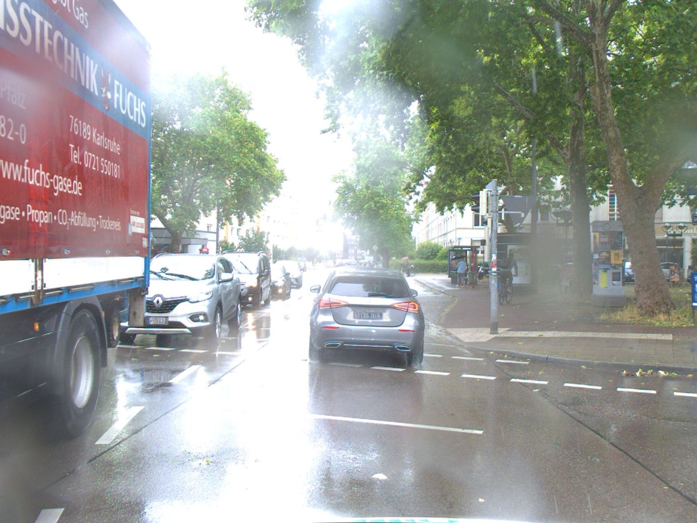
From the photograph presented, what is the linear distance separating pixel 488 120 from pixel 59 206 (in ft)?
96.4

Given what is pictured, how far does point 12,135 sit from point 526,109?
28.1 m

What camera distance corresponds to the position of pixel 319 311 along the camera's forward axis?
10190mm

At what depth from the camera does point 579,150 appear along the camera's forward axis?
90.4ft

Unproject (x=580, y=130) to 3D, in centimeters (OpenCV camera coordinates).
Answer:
(917, -494, 2755)

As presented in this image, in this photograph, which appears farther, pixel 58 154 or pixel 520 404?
pixel 520 404

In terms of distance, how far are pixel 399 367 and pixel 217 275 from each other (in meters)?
4.80

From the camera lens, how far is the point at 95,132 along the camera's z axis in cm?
619

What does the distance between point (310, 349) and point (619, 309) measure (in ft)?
52.3

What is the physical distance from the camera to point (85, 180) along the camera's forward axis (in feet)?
19.5

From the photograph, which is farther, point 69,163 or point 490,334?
point 490,334

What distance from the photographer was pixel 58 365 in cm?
547

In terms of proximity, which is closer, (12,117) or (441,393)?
(12,117)

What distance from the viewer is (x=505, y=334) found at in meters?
16.0

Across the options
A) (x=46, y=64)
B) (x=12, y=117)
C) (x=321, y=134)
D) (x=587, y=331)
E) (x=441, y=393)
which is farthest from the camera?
(x=321, y=134)

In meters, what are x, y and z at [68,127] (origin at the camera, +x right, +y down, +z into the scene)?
(-2.11, -0.97, 5.36)

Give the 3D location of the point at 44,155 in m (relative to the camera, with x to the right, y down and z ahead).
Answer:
(-2.17, -0.72, 5.08)

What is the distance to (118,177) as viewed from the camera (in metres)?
6.88

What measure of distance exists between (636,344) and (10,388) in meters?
11.3

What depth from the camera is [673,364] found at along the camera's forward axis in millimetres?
11155

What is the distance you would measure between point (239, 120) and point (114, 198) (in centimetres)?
5318

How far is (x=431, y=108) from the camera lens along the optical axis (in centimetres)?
3472

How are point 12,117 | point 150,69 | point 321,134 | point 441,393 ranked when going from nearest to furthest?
point 12,117, point 150,69, point 441,393, point 321,134
